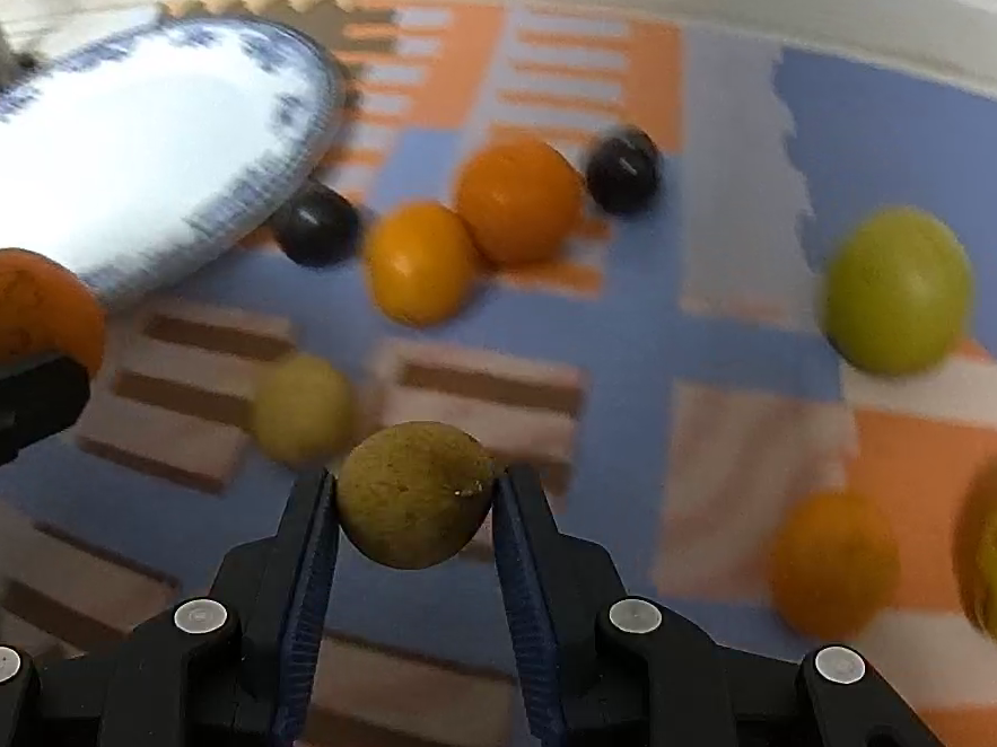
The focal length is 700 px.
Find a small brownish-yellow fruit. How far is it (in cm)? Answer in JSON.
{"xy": [418, 506], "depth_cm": 10.6}
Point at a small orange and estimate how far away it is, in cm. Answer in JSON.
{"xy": [833, 560], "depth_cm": 12.2}
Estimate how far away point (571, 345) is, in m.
0.197
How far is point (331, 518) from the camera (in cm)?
10.9
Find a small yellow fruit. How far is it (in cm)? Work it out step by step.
Pixel: (303, 407)
Edges: (250, 411), (359, 411)
Apparent span = 359 − 250 = 109 px
Physical span ≈ 2.8 cm
Distance from the camera = focal length × physical span / apparent span = 700 × 2.8 / 109 = 18.0 cm
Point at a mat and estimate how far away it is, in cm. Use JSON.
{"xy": [743, 221], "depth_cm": 22.3}
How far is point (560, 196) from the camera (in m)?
0.200
